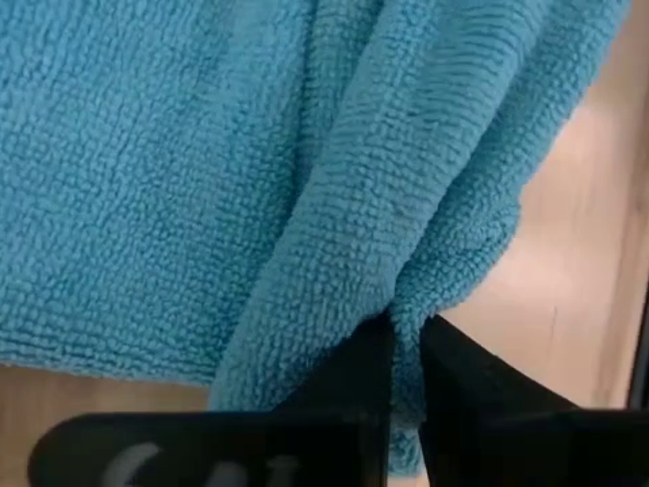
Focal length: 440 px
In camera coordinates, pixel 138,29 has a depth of 3.6 inches.
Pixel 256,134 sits 4.0 inches from the camera.
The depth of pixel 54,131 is 3.5 inches.
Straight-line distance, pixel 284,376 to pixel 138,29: 3.0 inches.
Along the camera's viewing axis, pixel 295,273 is 3.4 inches out.
